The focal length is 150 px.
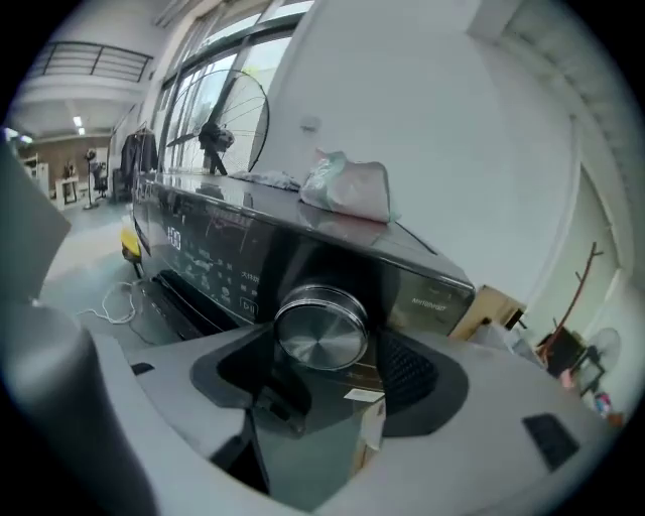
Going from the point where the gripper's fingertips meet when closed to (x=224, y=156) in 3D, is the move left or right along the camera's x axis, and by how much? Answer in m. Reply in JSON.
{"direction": "left", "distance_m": 0.705}

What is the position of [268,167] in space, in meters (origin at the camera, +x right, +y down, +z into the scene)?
(-0.389, -0.601, 0.957)

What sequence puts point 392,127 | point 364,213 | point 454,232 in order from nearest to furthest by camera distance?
point 364,213 < point 392,127 < point 454,232

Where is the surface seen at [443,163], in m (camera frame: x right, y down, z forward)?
(0.696, -0.519, 0.673)

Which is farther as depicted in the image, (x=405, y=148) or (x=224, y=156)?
(x=224, y=156)

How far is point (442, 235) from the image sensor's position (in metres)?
0.81

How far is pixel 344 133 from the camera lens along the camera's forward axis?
0.77 m

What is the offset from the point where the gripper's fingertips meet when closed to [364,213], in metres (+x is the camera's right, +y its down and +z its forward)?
(0.067, -0.113, 0.113)

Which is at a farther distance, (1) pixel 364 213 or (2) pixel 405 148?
(2) pixel 405 148

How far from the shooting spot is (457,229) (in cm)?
77.2

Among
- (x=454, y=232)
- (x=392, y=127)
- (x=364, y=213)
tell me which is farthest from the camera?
(x=454, y=232)

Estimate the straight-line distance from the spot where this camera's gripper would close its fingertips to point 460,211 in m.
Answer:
1.09

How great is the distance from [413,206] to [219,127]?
4.164 ft

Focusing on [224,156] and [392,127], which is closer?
[392,127]

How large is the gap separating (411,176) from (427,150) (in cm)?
19.0

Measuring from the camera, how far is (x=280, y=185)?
0.42m

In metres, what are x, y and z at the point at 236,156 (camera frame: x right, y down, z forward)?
(-0.648, -0.715, 0.927)

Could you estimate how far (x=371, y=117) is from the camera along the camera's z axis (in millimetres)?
696

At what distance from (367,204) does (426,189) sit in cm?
82.4

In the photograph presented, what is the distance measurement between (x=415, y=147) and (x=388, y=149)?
0.529ft

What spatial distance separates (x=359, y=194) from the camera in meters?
0.20

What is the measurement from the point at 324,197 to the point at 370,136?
33.48 inches

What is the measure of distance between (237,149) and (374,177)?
1186mm

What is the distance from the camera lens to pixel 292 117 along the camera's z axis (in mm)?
805

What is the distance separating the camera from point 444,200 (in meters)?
0.74

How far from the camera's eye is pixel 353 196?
200 millimetres
